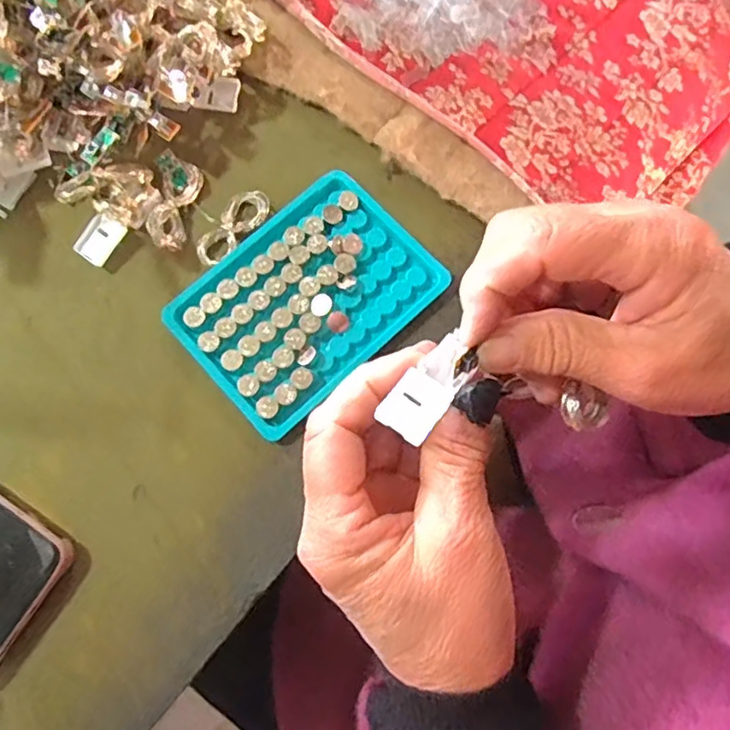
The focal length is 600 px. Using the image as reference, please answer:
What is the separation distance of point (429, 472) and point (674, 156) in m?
0.263

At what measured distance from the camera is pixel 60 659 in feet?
0.948

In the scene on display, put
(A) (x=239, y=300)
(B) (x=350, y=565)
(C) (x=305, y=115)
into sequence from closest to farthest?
(B) (x=350, y=565)
(A) (x=239, y=300)
(C) (x=305, y=115)

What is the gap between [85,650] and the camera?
290 millimetres

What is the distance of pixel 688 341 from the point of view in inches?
8.14

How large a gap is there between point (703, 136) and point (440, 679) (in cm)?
34.0

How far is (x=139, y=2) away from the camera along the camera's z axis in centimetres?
32.0

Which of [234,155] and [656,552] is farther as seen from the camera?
[234,155]

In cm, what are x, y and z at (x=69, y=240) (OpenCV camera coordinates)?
(-16.9, -7.1, 33.6)

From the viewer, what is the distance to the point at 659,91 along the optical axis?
13.67 inches

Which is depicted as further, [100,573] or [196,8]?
[196,8]

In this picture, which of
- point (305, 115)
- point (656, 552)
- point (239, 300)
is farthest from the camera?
point (305, 115)

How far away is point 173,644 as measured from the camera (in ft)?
0.950

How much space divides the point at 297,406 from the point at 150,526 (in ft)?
0.307

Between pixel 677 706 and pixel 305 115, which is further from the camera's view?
pixel 305 115

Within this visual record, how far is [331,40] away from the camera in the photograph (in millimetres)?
350

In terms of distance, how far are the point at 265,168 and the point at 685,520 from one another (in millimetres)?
288

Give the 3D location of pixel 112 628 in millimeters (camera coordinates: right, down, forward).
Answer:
(-123, 128, 292)

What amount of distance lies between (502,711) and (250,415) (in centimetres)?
17.1

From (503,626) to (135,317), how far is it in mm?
240

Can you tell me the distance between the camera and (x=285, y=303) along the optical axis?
320 mm

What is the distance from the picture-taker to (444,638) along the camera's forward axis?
20.6cm

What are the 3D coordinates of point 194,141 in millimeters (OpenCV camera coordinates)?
(-101, -132, 349)
